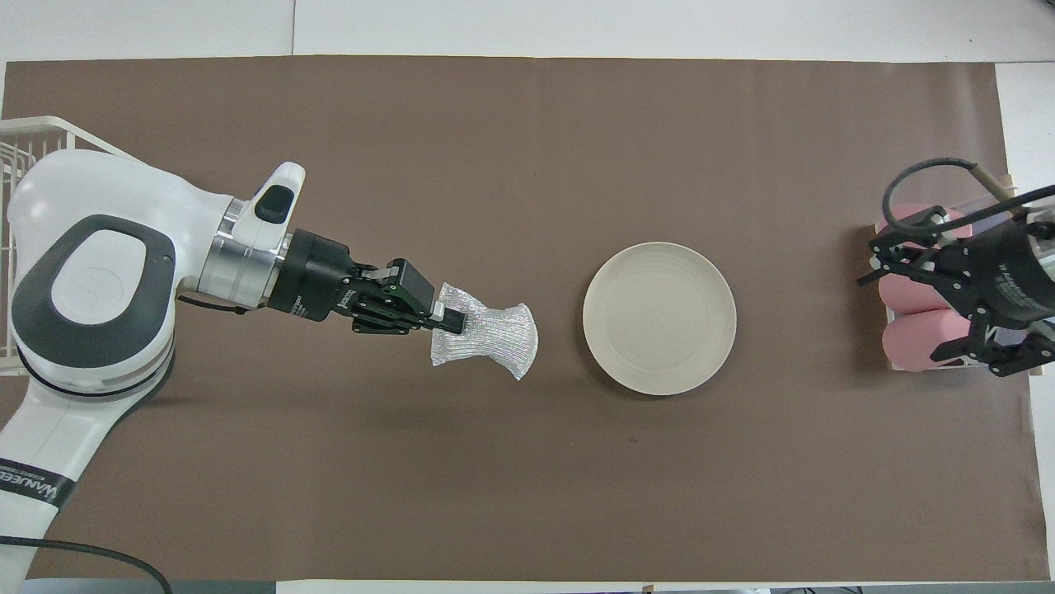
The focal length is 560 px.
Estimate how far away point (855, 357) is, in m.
0.846
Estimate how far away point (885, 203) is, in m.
0.869
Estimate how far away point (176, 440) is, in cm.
83.4
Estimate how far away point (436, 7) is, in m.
0.915
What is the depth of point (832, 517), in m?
0.816
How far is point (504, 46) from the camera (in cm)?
90.8
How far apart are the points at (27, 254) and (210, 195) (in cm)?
12.3
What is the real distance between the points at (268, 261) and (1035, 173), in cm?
110.2
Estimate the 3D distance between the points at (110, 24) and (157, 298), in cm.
80.4
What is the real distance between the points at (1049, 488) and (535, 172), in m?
0.887
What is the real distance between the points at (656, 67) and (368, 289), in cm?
63.5
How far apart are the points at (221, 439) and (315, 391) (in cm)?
15.2
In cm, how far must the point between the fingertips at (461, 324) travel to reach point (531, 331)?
7.6
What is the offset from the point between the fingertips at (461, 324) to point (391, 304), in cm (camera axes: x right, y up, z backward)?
-5.8, 2.1, 4.9
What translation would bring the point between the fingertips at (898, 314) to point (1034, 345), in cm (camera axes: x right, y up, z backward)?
4.3, -2.1, 9.4
